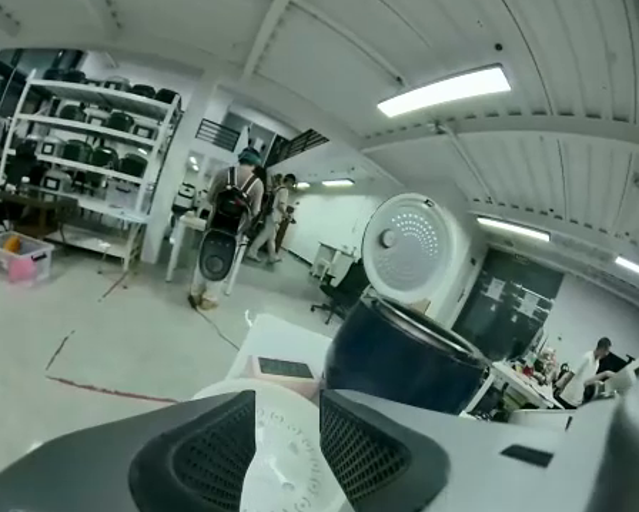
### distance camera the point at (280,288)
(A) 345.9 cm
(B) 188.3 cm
A

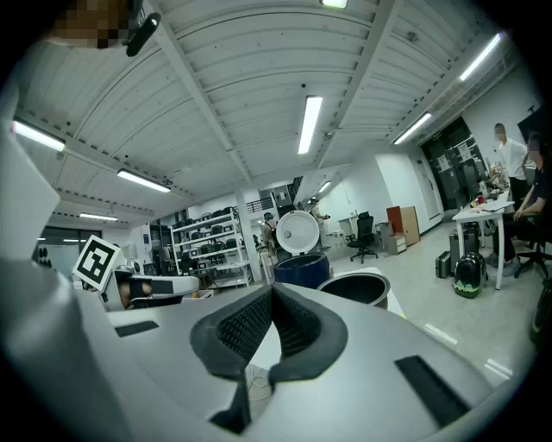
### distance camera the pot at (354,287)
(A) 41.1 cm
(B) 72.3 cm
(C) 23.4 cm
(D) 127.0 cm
A

